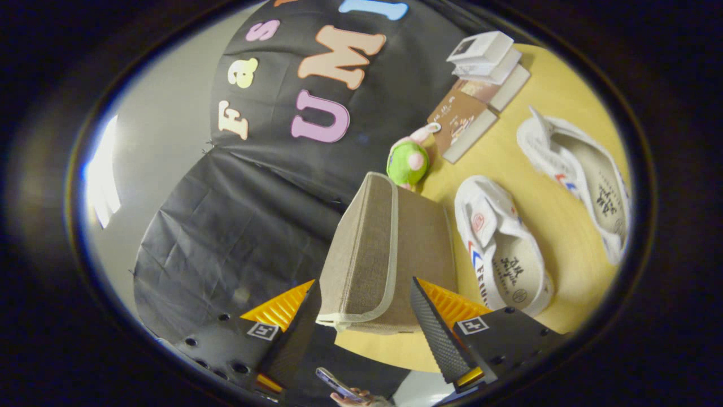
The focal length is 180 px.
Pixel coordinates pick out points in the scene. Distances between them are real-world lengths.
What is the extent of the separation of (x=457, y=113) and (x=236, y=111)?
119.7 centimetres

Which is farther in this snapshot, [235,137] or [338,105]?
[235,137]

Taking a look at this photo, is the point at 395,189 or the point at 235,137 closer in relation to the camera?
the point at 395,189

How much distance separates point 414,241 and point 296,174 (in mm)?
1043

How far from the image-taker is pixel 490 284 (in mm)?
134

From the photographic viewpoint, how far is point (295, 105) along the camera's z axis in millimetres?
771

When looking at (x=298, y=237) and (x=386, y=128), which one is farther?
(x=298, y=237)

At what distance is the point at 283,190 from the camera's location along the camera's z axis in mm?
1054

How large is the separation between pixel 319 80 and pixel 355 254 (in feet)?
2.962

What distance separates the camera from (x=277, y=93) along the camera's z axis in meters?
0.706

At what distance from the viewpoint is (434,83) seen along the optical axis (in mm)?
584

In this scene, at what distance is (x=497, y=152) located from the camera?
0.258 m

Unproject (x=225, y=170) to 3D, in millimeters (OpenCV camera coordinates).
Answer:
(-936, -306, 953)

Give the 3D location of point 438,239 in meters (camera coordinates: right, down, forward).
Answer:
(0.112, 0.051, 0.269)

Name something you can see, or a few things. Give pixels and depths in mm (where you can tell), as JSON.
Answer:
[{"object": "storage box", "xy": [390, 249], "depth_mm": 217}, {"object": "yellow wooden table", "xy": [565, 237]}, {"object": "phone", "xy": [336, 384]}]

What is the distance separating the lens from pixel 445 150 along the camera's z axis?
36.9 centimetres

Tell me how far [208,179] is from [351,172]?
3.130 ft

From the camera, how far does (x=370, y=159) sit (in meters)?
0.979
